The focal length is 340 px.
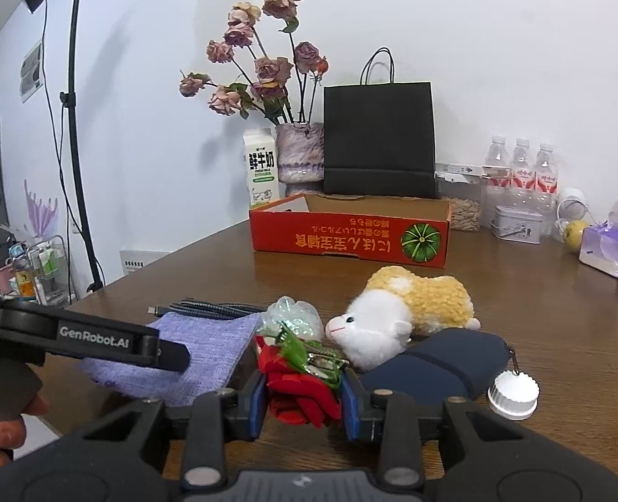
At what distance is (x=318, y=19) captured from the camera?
769 millimetres

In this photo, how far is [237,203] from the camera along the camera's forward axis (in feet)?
3.398

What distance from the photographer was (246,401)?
93 mm

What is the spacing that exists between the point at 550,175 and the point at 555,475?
2.663 feet

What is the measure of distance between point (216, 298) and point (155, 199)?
919 millimetres

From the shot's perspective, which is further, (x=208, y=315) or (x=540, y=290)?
(x=540, y=290)

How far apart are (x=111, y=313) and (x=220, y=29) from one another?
36.89 inches

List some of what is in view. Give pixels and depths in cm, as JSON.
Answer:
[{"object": "red fabric rose", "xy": [298, 390], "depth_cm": 11.9}, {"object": "red cardboard tray", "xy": [349, 235], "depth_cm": 51.5}]

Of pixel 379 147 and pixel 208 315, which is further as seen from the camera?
pixel 379 147

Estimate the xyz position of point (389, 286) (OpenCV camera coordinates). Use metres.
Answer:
(0.069, 0.030, 0.284)

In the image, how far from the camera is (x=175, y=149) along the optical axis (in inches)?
42.13

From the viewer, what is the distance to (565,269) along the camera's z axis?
0.461 metres

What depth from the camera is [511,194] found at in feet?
2.222

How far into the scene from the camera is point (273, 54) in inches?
33.35

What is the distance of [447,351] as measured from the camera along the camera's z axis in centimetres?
20.6

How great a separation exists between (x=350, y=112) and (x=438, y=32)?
331mm

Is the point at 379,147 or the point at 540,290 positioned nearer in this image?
the point at 540,290

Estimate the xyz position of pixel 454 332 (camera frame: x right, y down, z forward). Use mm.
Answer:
(111, 59, 235)
